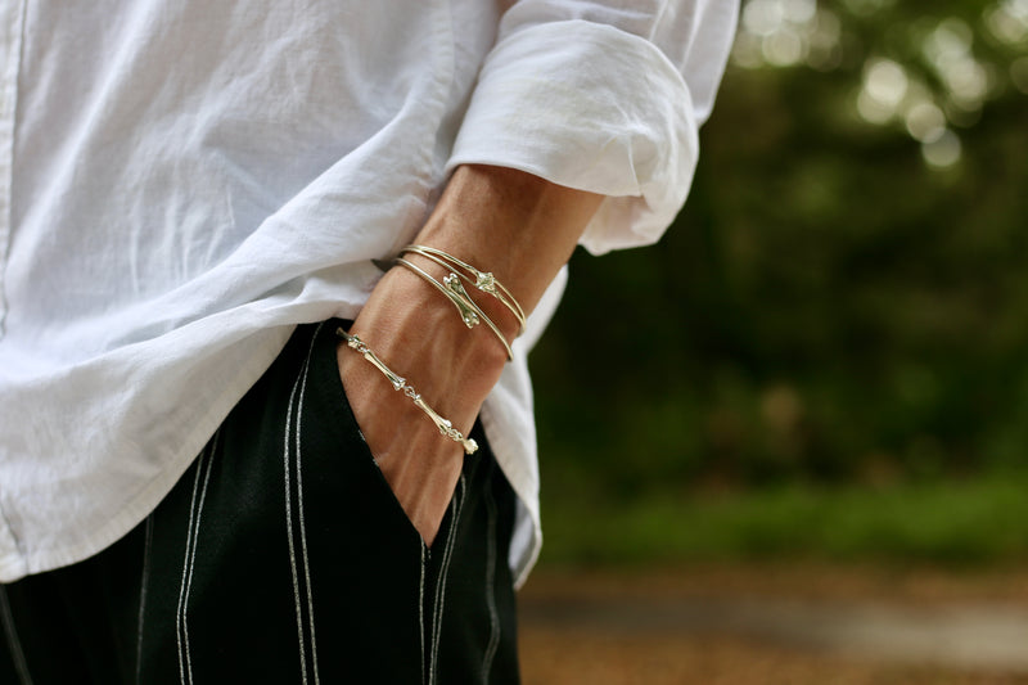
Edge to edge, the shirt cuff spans 12.1cm.
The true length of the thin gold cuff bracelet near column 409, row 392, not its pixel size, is 9.1cm.
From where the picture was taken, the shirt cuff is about 72.1cm away.
